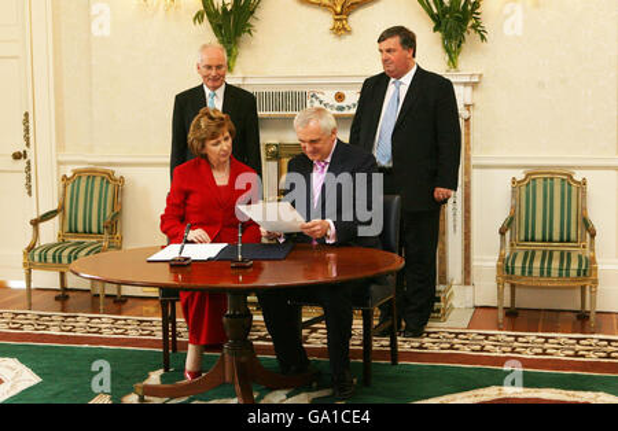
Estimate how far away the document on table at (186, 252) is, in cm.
387.5
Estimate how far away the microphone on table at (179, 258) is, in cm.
363.3
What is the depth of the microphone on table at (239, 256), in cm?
358.0
